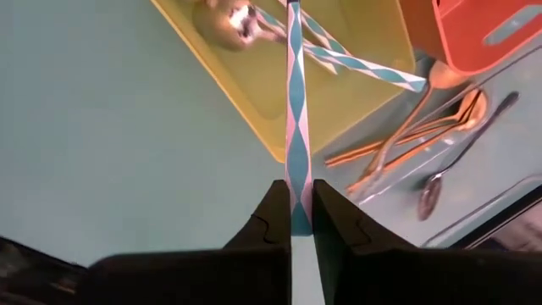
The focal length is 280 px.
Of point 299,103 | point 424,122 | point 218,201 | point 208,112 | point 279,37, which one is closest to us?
point 299,103

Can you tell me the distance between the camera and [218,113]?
0.243 metres

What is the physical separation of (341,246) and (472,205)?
1.627 ft

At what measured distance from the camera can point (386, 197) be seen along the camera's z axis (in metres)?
0.370

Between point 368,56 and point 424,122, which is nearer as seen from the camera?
point 368,56

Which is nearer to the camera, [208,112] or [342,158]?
[208,112]

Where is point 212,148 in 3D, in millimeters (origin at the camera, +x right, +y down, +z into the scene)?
(-52, -3, 257)

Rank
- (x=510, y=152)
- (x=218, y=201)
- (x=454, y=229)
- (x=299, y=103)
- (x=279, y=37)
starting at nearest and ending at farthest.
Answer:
(x=299, y=103) → (x=279, y=37) → (x=218, y=201) → (x=510, y=152) → (x=454, y=229)

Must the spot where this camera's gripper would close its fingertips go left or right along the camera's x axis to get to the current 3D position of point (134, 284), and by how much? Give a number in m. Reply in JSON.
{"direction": "left", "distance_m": 0.028}

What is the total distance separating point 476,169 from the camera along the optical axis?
1.324ft

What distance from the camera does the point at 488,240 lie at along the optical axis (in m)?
0.494

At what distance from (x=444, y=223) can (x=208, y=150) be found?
0.408 metres

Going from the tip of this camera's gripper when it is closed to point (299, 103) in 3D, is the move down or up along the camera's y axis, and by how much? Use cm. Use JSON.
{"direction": "up", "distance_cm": 4.0}

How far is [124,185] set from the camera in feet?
0.800

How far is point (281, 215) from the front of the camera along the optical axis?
77mm

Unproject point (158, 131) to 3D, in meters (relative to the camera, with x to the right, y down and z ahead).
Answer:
(-0.093, -0.017, 0.233)

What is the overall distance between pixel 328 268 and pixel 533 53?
1.363ft

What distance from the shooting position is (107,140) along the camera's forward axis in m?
0.222

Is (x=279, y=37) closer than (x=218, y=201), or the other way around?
(x=279, y=37)

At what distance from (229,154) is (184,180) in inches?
1.95

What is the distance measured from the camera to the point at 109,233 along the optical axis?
10.22 inches

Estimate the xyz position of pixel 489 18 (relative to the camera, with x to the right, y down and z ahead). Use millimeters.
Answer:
(194, -117, 238)

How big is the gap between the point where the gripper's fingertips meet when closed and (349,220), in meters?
0.038

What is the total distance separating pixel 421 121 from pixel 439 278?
0.326 meters

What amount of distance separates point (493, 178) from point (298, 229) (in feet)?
1.560

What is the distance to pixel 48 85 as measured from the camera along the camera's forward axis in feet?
0.635

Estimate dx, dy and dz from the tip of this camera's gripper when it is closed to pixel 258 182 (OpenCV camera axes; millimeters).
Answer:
(-21, 14, 182)
